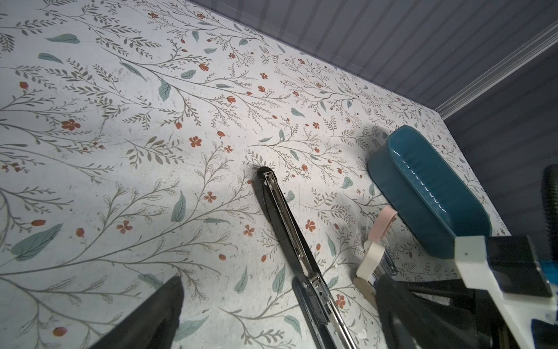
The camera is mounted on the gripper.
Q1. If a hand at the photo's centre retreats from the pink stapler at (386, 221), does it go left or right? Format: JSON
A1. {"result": "left"}

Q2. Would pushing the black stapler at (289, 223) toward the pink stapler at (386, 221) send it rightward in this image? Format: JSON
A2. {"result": "yes"}

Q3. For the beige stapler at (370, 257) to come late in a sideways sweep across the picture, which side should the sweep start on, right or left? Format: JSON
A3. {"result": "left"}

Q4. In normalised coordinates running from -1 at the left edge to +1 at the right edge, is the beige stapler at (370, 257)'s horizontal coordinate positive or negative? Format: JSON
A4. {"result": "positive"}

